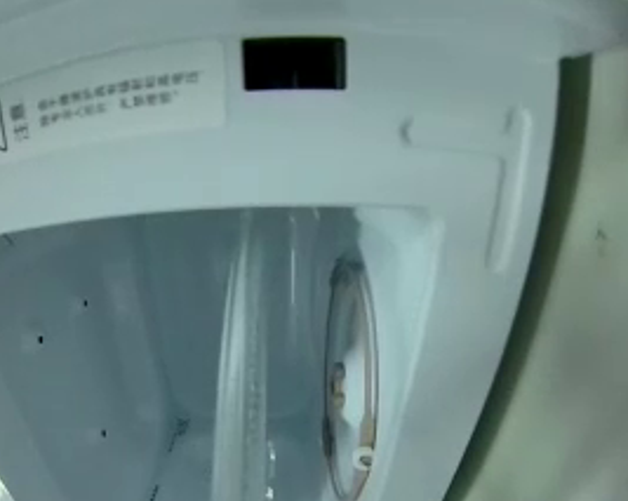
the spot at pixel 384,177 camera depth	92 millimetres.
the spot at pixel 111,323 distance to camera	294 millimetres.
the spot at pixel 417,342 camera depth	104 millimetres.
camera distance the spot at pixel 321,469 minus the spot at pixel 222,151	225 millimetres.
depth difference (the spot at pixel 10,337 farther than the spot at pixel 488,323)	42 millimetres.
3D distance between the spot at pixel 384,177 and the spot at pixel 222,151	39 millimetres.
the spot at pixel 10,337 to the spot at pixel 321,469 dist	302 millimetres.
